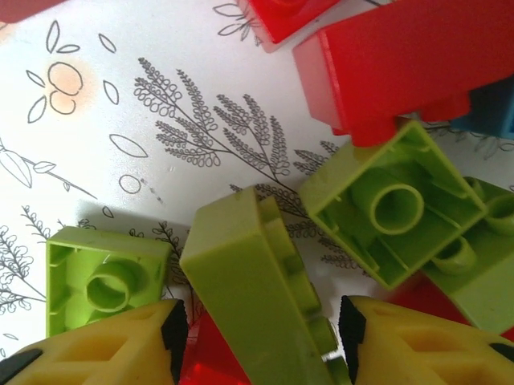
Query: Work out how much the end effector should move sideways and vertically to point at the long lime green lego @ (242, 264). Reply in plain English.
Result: Jog 0.2 inches to the left and 1.1 inches up.
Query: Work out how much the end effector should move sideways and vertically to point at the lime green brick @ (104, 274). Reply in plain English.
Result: Jog 1.8 inches to the left and 0.5 inches up.
